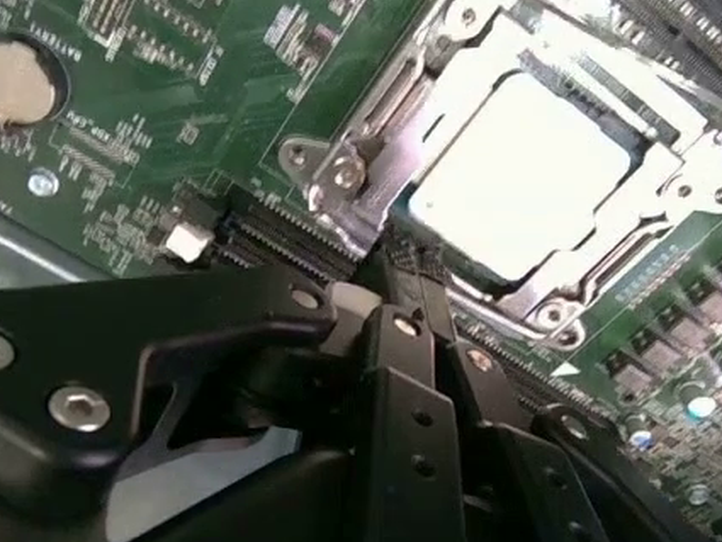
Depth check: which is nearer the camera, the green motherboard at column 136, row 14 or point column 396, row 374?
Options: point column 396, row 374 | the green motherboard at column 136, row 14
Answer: point column 396, row 374
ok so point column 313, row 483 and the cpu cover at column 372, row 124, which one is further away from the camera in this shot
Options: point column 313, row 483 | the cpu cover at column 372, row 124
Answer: the cpu cover at column 372, row 124
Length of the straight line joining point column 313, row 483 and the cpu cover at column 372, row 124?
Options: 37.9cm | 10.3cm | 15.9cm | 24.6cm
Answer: 10.3cm
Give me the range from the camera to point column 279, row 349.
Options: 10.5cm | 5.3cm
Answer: 10.5cm
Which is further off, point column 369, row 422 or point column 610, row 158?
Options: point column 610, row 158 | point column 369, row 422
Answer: point column 610, row 158
